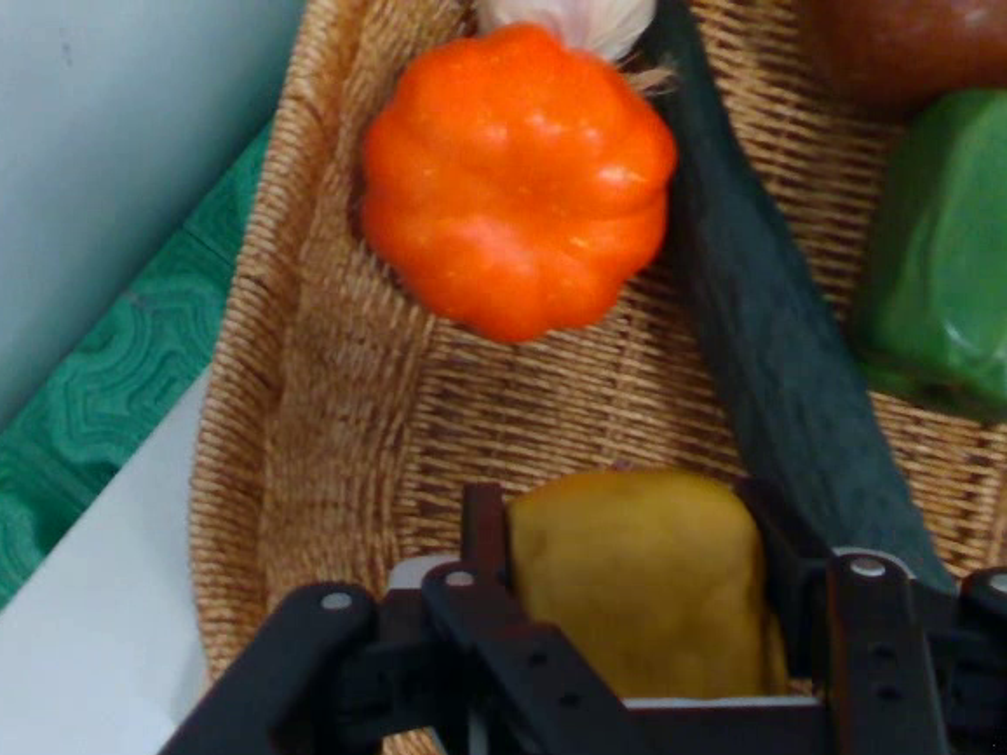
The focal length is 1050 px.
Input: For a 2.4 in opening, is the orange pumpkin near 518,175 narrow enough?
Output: nope
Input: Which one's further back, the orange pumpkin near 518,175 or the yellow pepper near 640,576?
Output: The orange pumpkin is the farther one.
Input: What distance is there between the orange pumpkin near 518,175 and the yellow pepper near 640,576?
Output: It's about 143 mm.
